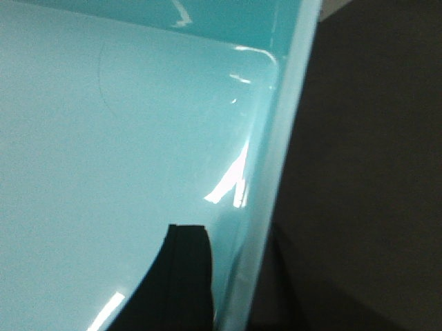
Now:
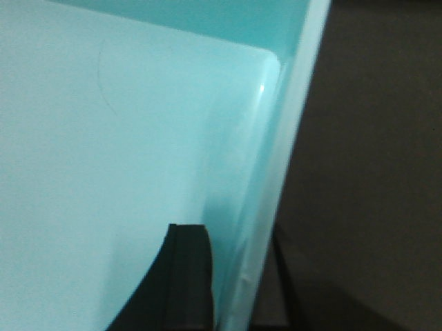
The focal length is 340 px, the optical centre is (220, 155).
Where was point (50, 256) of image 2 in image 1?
[79, 294]
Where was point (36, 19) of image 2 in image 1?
[76, 66]
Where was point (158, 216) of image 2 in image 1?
hidden
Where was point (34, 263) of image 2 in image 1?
[63, 300]
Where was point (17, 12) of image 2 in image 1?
[59, 59]
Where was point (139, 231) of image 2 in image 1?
hidden
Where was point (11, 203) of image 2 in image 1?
[43, 240]
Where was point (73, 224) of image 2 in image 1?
[103, 262]
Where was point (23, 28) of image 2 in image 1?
[64, 74]
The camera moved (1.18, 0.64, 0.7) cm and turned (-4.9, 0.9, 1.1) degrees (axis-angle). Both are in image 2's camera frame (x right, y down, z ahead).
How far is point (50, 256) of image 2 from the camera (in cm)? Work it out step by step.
Same point in image 1: (79, 294)
Lens distortion: small
With the camera's turn undone = (79, 294) rotated by (4.9, -0.9, -1.1) degrees = (80, 265)
Parallax in x = 80 - 50 = 30 px
Pixels from centre = 80 - 220 = -140 px
Depth = (focal length × move right - pixels from centre × move ahead) / parallax = (340 × 1.18 - (-140) × 0.7) / 30 = (401.2 - (-98)) / 30 = 499.2 / 30 = 16.6 cm
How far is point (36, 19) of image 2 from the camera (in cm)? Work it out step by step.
Same point in image 1: (76, 66)
Lens distortion: small
With the camera's turn undone = (76, 66) rotated by (4.9, -0.9, -1.1) degrees = (64, 36)
Parallax in x = 64 - 36 = 28 px
Pixels from centre = 64 - 220 = -156 px
Depth = (focal length × move right - pixels from centre × move ahead) / parallax = (340 × 1.18 - (-156) × 0.7) / 28 = (401.2 - (-109.2)) / 28 = 510.4 / 28 = 18.2 cm
